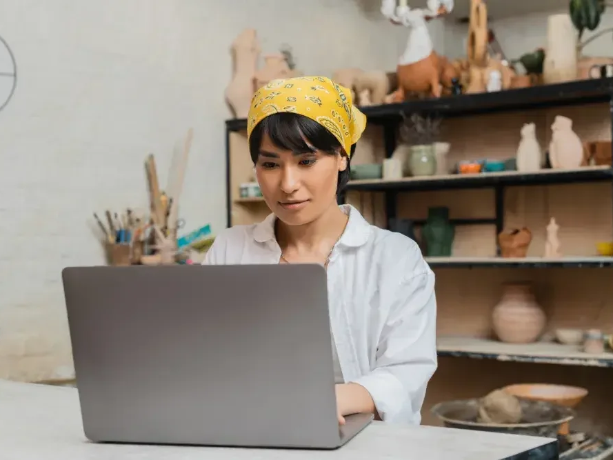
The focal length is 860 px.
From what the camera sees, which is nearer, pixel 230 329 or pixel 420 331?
pixel 230 329

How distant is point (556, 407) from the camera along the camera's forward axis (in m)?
3.18

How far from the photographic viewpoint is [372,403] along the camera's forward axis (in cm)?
140

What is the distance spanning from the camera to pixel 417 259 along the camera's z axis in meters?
1.66

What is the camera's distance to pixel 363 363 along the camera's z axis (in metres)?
1.64

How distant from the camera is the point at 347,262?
169 centimetres

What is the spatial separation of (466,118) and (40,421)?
316 cm

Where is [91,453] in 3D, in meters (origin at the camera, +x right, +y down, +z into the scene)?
(-0.29, 0.30, 1.17)

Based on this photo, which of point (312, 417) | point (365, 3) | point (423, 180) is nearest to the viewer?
point (312, 417)

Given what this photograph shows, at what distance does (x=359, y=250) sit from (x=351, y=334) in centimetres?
17

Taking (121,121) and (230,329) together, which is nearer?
(230,329)

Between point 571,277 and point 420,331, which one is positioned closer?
point 420,331

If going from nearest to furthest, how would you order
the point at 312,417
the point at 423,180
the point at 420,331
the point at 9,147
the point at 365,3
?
the point at 312,417, the point at 420,331, the point at 9,147, the point at 423,180, the point at 365,3

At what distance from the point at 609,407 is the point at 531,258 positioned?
79 centimetres

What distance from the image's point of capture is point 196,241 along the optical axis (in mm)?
3979

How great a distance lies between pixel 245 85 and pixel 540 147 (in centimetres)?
147

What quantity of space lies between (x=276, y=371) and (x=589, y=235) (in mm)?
3082

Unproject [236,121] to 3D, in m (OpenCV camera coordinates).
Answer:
(-0.35, -0.54, 4.30)

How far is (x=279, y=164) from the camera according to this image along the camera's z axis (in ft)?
5.19

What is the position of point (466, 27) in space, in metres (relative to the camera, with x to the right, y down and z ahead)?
(1.16, -1.47, 6.24)

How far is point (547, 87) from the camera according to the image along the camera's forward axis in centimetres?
364

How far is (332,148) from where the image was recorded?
160cm

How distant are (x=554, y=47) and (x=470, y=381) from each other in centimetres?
163
